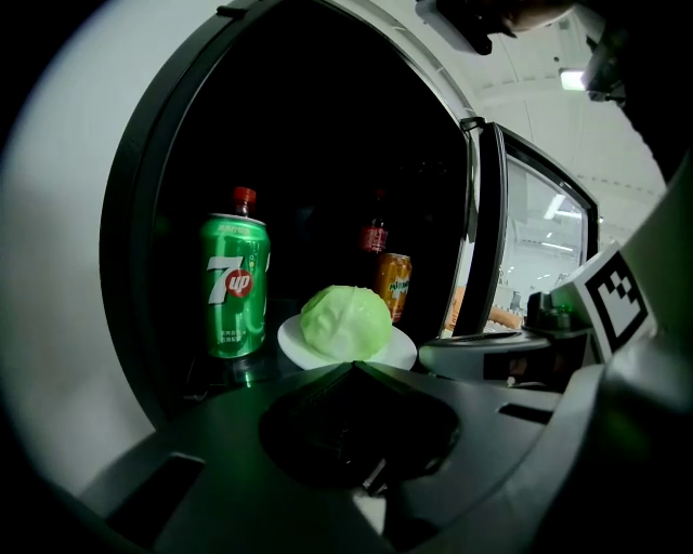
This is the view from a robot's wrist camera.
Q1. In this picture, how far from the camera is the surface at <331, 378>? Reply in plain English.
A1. The surface at <331, 378> is at a depth of 8.1 cm.

